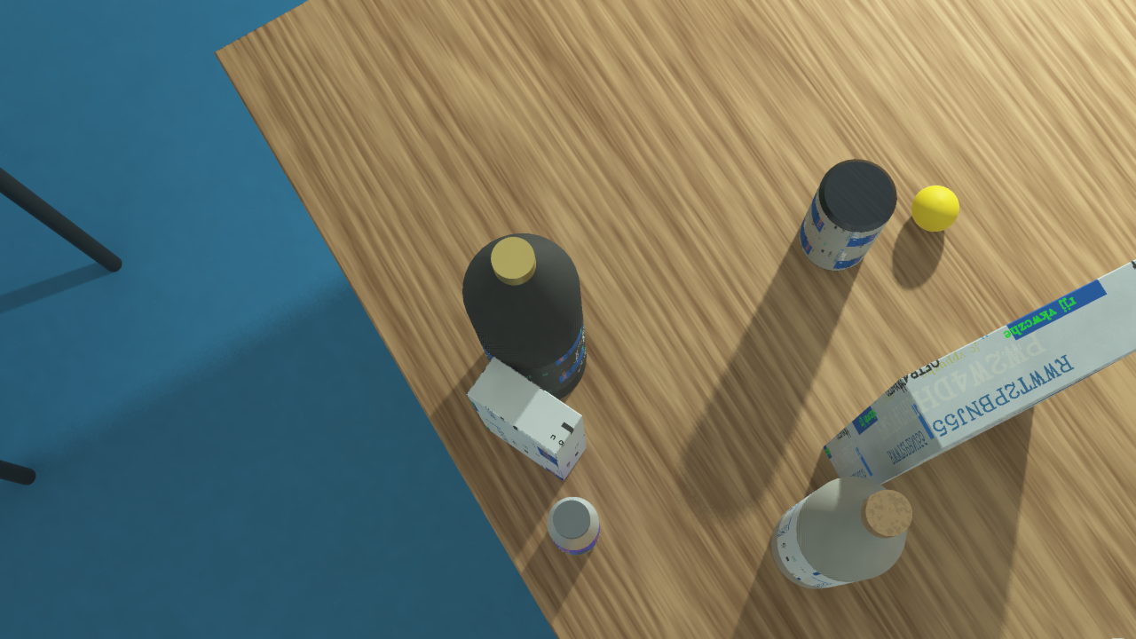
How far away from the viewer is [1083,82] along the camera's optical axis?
3.869ft

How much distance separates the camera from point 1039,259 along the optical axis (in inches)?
44.75

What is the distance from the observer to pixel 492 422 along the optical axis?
1025 mm

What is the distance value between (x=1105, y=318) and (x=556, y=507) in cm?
44.4

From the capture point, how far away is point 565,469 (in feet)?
3.476

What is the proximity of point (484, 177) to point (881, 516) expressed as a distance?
0.551 m

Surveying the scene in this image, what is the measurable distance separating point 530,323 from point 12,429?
146.2 cm

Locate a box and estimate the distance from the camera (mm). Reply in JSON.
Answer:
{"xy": [990, 380], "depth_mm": 799}

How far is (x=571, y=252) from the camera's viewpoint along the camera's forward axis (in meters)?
1.155

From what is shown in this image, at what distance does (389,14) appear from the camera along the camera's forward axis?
122.4 cm

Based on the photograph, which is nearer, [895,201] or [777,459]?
[895,201]

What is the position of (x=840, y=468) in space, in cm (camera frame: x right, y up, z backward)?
(24.1, -13.2, -107.5)

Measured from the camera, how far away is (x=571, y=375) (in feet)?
3.480

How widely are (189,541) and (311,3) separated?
1058mm

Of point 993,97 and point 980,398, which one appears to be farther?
point 993,97

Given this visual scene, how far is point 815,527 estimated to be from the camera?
2.904ft

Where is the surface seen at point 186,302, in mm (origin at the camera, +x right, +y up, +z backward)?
(-647, 29, -2063)

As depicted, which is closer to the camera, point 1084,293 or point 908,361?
point 1084,293
